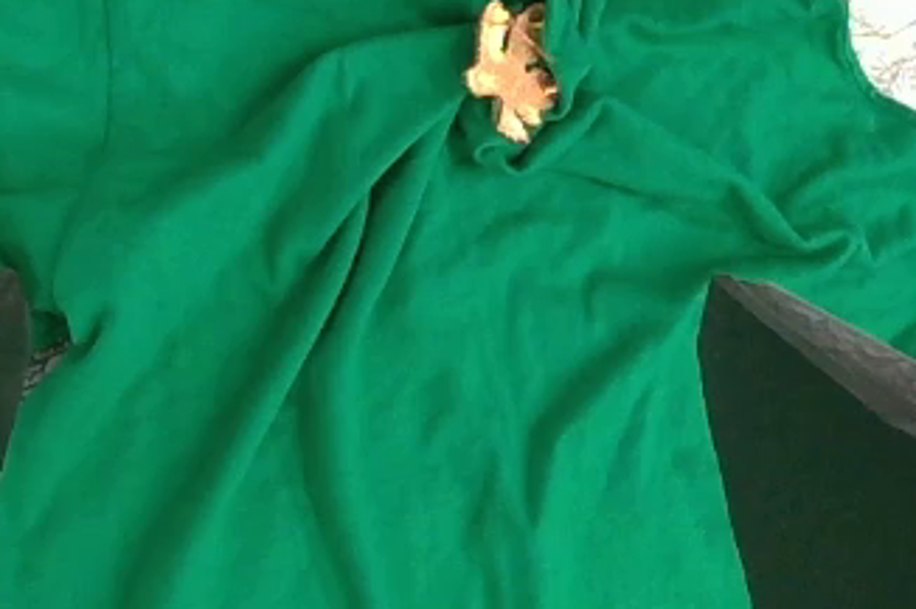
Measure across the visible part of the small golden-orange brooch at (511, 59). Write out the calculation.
Actual size ≈ 4.1 cm
Opposite edges: (511, 9), (511, 141)
Apparent size = 141 − 9 = 132 px
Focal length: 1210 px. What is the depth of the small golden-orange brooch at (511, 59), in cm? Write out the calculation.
Distance from the camera = focal length × actual size / apparent size = 1210 × 4.1 / 132 = 37.6 cm
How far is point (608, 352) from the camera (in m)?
0.40
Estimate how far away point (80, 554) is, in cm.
32.7
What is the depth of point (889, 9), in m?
0.48
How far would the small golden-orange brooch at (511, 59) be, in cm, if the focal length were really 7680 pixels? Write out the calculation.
Distance from the camera = focal length × actual size / apparent size = 7680 × 4.1 / 132 = 238.5 cm
